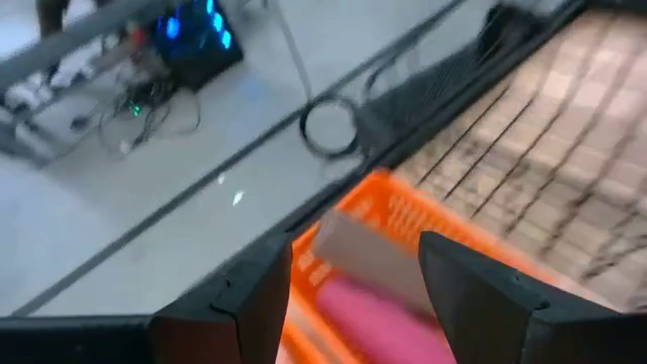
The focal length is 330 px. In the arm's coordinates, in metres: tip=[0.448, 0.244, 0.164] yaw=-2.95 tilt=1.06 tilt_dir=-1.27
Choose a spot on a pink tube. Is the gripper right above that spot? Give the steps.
Pink tube: pixel (379, 319)
Where the gripper would land: (381, 340)
Offset right in the image ≈ 0.000 m
Offset up in the image ≈ 0.012 m
Image right, in the arm's axes = (cos(yaw), sin(yaw)) = (cos(-2.95), sin(-2.95)) = (-0.982, -0.190)
Image up, in the arm's axes = (-sin(yaw), cos(yaw)) = (0.190, -0.982)
Move = offset right * image right + offset up * image up = 0.000 * (-0.982, -0.190) + 0.012 * (0.190, -0.982) = (0.002, -0.012) m
New position = tip + move = (0.448, 0.244) + (0.002, -0.012) = (0.450, 0.232) m
Distance to move = sqrt(0.002^2 + (-0.012)^2) = 0.012 m
Lined up (within 0.02 m)? 0.012 < 0.02, so yes
